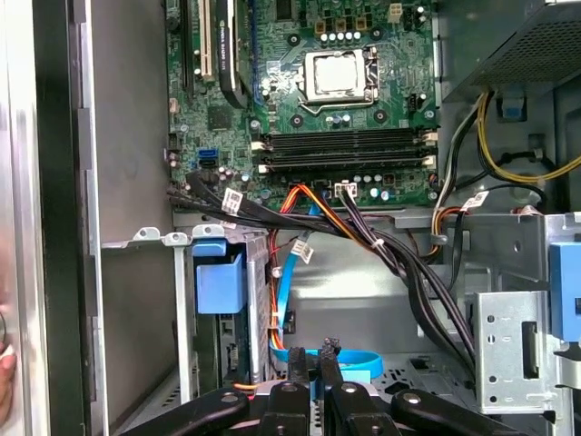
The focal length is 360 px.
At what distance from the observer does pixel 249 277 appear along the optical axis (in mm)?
201

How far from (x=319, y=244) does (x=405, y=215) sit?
0.277 ft

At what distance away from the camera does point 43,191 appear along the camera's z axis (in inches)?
7.08

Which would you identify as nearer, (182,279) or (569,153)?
(182,279)

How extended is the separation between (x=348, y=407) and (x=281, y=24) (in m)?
0.330

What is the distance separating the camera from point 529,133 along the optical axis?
1.059 feet

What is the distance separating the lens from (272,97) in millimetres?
331

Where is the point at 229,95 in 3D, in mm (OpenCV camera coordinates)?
(-47, -97, 276)

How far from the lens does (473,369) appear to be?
207 millimetres

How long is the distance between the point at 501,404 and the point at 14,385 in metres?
0.442

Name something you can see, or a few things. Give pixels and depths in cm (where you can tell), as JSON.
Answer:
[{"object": "green motherboard", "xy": [300, 119], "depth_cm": 32.8}, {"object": "blue flat cable", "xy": [363, 362]}]

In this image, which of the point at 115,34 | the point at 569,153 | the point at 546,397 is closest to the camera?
the point at 546,397

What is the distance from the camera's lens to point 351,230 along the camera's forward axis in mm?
271

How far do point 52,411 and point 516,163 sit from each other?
1.267 feet

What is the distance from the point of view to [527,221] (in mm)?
189

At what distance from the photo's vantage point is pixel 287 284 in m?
0.289

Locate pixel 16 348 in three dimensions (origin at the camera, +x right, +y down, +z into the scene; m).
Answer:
(-0.285, 0.131, 0.370)

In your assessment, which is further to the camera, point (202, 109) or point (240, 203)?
point (202, 109)
